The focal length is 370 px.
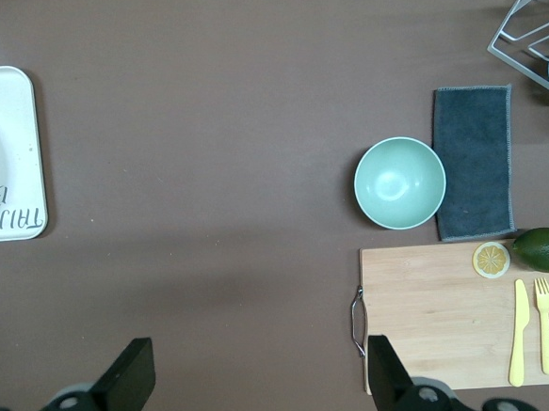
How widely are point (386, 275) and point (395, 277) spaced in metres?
0.014

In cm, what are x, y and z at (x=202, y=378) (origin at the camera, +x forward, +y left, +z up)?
(58.6, 11.5, -28.0)

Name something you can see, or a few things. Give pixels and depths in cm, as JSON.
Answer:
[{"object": "grey cloth", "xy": [472, 176], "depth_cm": 56.3}, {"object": "cutting board", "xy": [433, 310], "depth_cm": 56.4}, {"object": "green bowl", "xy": [398, 183], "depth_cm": 55.9}]

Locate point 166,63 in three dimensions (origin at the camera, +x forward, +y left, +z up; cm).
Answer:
(56.9, 16.7, 22.0)

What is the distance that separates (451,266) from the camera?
1.841ft

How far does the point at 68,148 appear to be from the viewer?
1.895 feet

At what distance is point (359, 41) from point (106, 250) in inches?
20.25

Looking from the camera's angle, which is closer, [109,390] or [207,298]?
[109,390]

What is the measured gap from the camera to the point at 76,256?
583 millimetres

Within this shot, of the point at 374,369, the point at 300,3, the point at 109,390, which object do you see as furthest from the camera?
the point at 300,3

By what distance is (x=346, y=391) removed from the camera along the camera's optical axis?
581 millimetres

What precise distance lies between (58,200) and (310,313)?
43.6cm

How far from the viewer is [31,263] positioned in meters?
0.585

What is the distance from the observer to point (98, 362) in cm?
58.8

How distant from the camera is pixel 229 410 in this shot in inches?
23.11

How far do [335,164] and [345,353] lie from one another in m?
0.304

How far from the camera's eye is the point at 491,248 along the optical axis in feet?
1.824

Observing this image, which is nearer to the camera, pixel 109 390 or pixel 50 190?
pixel 109 390
